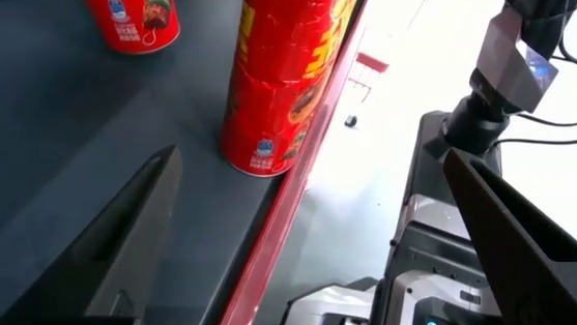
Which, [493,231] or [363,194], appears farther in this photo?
[363,194]

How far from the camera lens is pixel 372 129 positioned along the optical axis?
5.101ft

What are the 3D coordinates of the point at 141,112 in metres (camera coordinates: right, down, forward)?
(-0.120, -0.041, 0.278)

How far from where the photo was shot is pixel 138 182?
0.334 ft

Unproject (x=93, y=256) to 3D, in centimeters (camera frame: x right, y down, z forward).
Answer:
(-4.6, 2.2, 7.9)

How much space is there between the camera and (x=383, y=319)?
0.431 metres

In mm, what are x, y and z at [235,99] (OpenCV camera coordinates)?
(-34, -39, 215)

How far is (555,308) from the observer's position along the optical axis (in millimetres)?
76

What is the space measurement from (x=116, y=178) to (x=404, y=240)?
1.318ft

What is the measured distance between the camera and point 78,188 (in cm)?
23.1

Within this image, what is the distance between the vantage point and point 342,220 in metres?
1.268

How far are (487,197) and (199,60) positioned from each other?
0.944 feet

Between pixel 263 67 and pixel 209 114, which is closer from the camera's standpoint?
pixel 263 67

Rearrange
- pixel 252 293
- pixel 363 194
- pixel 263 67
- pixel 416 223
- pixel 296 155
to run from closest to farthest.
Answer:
1. pixel 263 67
2. pixel 252 293
3. pixel 296 155
4. pixel 416 223
5. pixel 363 194

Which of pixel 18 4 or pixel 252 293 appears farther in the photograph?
pixel 18 4

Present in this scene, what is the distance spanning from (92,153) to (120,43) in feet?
0.319

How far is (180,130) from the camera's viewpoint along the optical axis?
0.909 ft

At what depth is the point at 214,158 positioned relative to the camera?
269mm

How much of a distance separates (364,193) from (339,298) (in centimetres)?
50.9

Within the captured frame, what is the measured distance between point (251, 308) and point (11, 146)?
201 mm

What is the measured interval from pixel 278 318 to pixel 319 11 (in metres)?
1.046

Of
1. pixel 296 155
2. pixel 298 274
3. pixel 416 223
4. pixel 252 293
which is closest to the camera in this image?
pixel 252 293

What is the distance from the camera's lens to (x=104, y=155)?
0.249 metres
